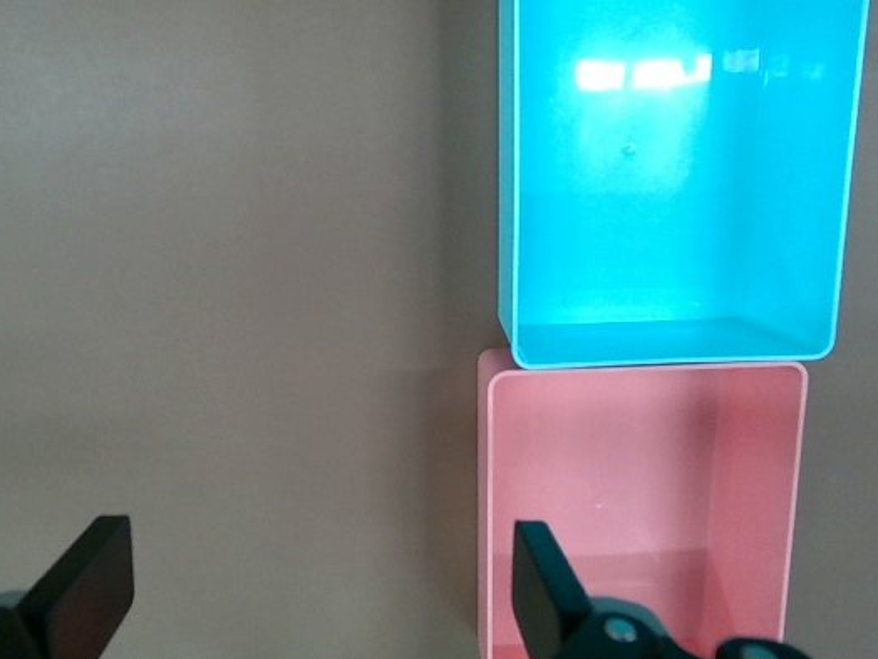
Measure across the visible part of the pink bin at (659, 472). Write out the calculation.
Real span ≈ 25.2 cm
Edges: (480, 523), (791, 523)
Span in the image = 791 - 480 = 311 px
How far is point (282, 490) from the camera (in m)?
0.60
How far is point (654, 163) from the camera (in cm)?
54.9
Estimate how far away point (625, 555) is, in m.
0.61
